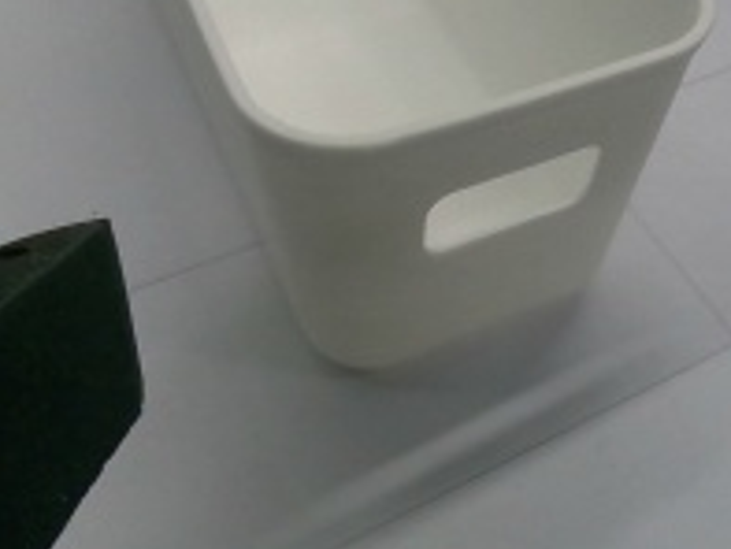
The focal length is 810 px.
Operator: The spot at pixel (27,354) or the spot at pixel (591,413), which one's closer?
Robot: the spot at pixel (27,354)
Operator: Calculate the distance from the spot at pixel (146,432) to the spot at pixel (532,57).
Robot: approx. 14.8 cm
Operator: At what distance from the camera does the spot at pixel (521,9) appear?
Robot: approx. 23.2 cm
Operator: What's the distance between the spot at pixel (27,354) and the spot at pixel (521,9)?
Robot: approx. 19.2 cm
